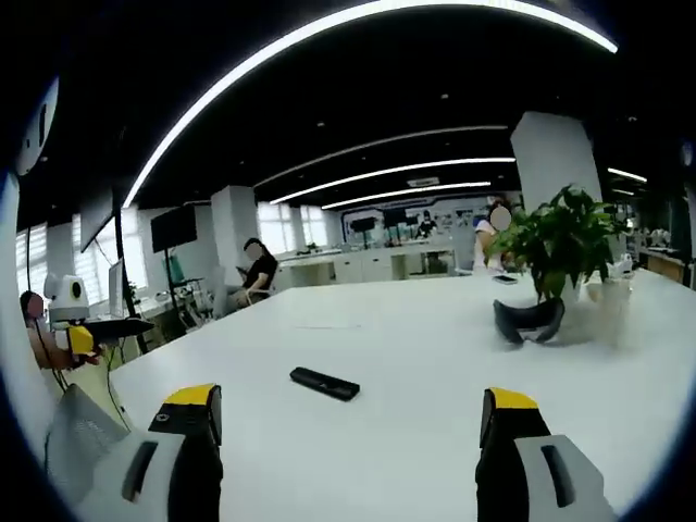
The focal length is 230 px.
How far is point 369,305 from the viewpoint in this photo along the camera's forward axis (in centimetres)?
84.6

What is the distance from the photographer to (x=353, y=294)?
1050mm

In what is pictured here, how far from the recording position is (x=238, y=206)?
3.13m

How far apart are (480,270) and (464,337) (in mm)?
1208

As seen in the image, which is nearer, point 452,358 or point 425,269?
point 452,358

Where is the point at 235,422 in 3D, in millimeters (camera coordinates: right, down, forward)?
(-189, 244, 289)

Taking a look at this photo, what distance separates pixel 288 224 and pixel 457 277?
4.56 meters

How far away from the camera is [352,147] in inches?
122.55

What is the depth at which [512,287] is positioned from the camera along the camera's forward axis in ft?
2.41

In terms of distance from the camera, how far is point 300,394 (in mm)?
371

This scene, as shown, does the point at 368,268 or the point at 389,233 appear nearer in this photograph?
the point at 368,268

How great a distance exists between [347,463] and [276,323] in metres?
0.63

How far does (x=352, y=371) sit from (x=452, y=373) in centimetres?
19.5

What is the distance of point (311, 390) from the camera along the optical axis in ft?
1.25

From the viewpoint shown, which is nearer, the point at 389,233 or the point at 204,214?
the point at 204,214

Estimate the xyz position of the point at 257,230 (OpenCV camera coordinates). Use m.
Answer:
(-1.505, -0.750, 3.485)

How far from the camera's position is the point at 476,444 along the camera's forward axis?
19.4 cm

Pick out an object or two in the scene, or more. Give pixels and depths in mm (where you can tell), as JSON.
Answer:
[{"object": "potted plant", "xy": [558, 245]}, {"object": "table", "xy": [435, 359], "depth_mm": 419}, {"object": "glass", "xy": [609, 300]}, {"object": "remote", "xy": [324, 383], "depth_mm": 375}]
